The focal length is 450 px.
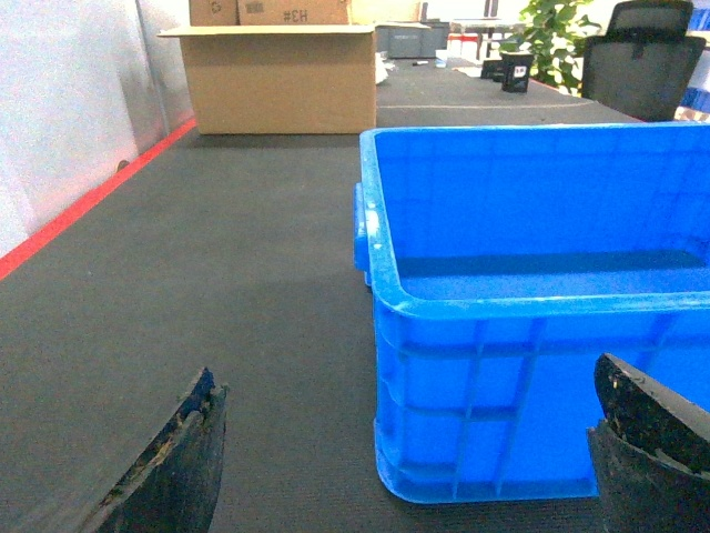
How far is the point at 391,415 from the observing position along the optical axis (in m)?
0.28

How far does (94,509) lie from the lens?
0.215 ft

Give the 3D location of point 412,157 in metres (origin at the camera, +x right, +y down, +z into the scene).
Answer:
(0.049, -0.132, 0.488)

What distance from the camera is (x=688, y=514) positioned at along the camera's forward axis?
3.01 inches

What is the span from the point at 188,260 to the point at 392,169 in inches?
11.88

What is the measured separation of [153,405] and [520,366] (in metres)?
0.30

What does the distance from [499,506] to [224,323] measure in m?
0.31

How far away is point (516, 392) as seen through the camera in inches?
9.70

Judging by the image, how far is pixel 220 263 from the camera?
0.59 meters

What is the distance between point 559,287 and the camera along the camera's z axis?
0.50 metres

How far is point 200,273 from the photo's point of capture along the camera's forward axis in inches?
22.30

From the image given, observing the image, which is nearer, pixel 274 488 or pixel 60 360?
pixel 274 488

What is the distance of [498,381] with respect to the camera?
0.24 meters

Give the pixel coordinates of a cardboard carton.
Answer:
(283, 78)

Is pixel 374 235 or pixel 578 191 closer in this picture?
pixel 374 235

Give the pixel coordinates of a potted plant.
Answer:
[555, 33]

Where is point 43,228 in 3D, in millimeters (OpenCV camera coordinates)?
(-508, -80, 705)

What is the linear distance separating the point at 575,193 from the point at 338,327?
0.31 meters

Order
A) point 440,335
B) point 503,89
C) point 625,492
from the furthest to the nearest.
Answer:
point 503,89
point 440,335
point 625,492
